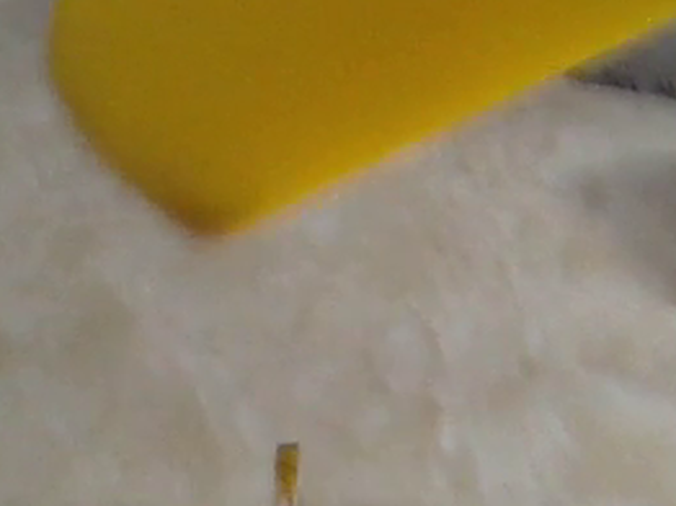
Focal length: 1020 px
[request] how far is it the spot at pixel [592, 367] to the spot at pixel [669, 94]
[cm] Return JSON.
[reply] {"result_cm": 30.9}
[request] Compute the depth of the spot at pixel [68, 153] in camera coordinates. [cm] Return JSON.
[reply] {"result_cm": 56.1}
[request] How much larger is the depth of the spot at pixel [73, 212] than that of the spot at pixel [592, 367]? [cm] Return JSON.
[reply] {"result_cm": 8.4}
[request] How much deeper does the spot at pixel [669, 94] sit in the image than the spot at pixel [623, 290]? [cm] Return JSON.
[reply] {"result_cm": 20.7}
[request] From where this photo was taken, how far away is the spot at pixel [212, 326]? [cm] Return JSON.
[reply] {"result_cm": 45.1}
